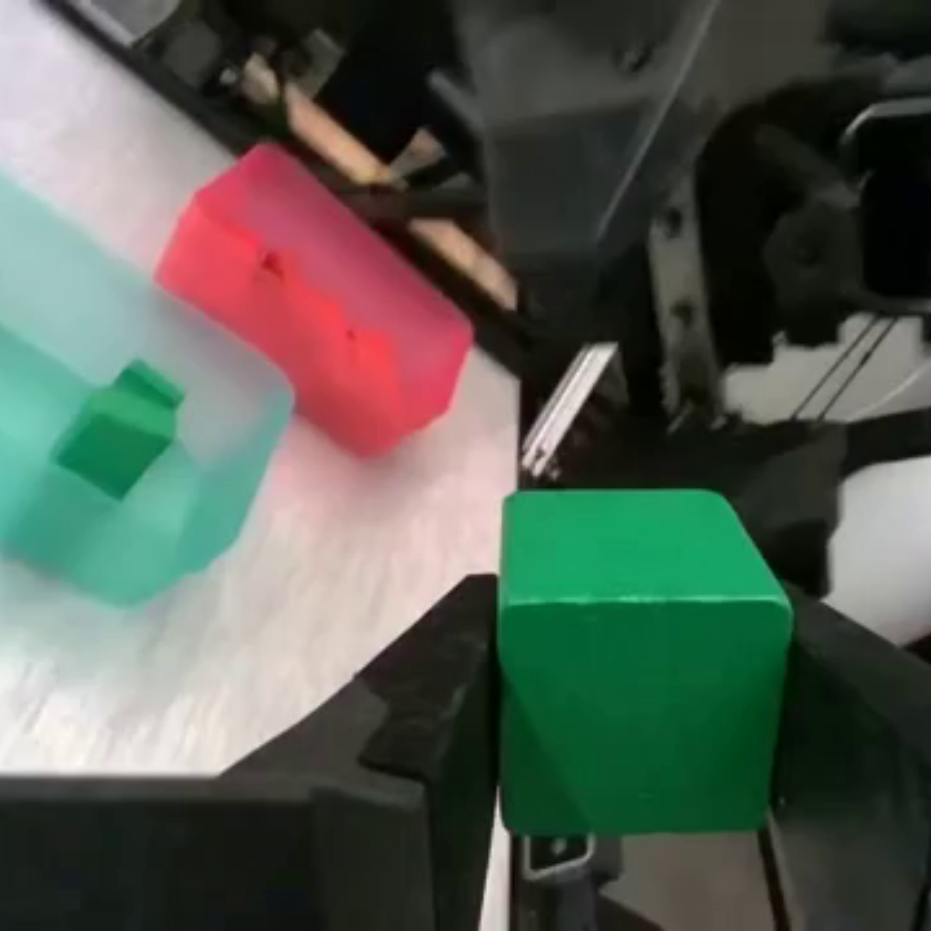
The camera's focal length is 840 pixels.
What is the distance between the camera and the green cube at (642, 658) in cm?
=> 8.3
Ignore everything else; how wide is the green cube at (642, 658) in cm?
=> 2.9
